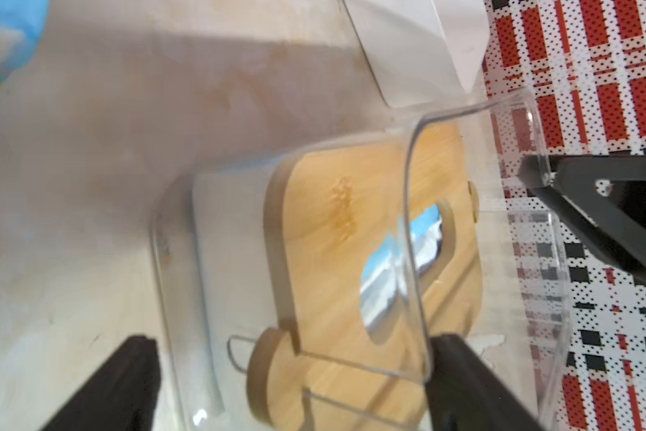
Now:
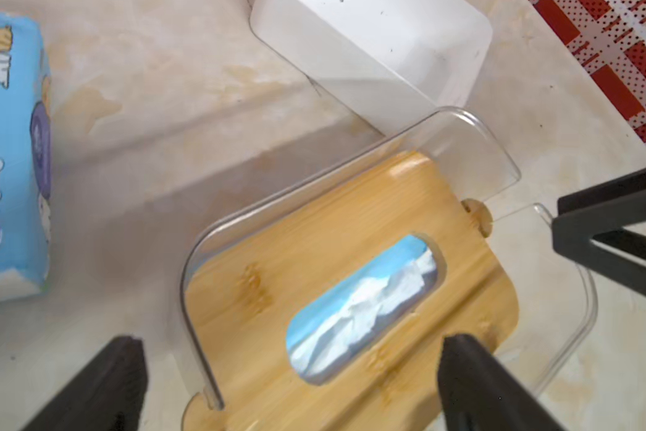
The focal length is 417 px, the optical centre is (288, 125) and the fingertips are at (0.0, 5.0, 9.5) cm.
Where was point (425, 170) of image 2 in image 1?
[455, 141]
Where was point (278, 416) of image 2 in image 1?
[347, 374]
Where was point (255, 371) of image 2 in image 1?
[335, 315]
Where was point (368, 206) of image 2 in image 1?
[422, 158]
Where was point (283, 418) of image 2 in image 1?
[351, 377]
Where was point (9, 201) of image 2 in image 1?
out of view
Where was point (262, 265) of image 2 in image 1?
[352, 184]
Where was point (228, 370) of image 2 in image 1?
[313, 307]
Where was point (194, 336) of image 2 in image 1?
[283, 250]
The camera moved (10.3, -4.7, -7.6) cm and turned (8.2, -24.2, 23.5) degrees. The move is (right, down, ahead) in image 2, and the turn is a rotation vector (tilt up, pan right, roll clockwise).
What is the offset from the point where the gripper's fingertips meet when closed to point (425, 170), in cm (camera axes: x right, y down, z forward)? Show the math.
In image 1: (455, 141)
Lens distortion: small
Without the rotation = (455, 141) rotated by (-8.2, 24.2, -23.5) degrees = (719, 80)
Disparity in x = 719 − 425 = 294 px
Pixels from centre = 719 − 288 = 431 px
Depth = (focal length × move right − pixels from centre × move ahead) / disparity = (417 × 10.3 − 431 × (-7.6)) / 294 = (4295.1 − (-3275.6)) / 294 = 7570.7 / 294 = 25.8 cm
Right of the camera ≈ 8.5 cm
Down from the camera ≈ 2.6 cm
From the fingertips = (right, down, depth) − fingertips = (8.5, 2.6, 25.8) − (0.0, 5.0, 9.5) = (8.5, -2.4, 16.3) cm
If I closed now, would that point be between the fingertips? no
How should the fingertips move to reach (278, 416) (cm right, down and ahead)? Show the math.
In image 1: (347, 374)
Lens distortion: small
Without the rotation = (347, 374) rotated by (-8.2, 24.2, -23.5) degrees = (725, 434)
Disparity in x = 725 − 278 = 447 px
Pixels from centre = 725 − 288 = 437 px
Depth = (focal length × move right − pixels from centre × move ahead) / disparity = (417 × 10.3 − 437 × (-7.6)) / 447 = (4295.1 − (-3321.2)) / 447 = 7616.3 / 447 = 17.0 cm
Right of the camera ≈ -0.4 cm
Down from the camera ≈ 11.1 cm
From the fingertips = (right, down, depth) − fingertips = (-0.4, 11.1, 17.0) − (0.0, 5.0, 9.5) = (-0.4, 6.1, 7.5) cm
If I closed now, would that point be between the fingertips? no
